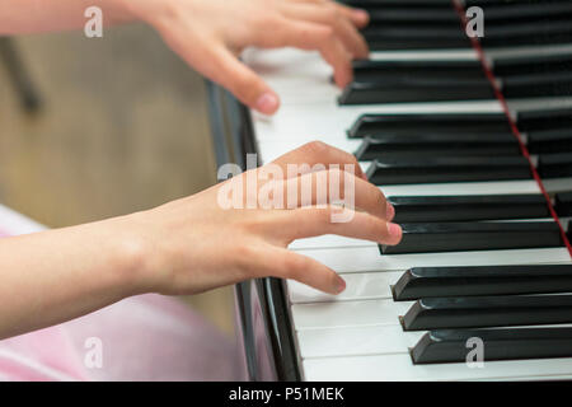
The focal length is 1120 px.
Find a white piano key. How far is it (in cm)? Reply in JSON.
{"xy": [346, 116], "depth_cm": 66.5}
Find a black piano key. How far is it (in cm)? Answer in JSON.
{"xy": [474, 237], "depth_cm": 57.0}
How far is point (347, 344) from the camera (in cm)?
52.5
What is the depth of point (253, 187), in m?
0.536
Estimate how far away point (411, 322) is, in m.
0.528
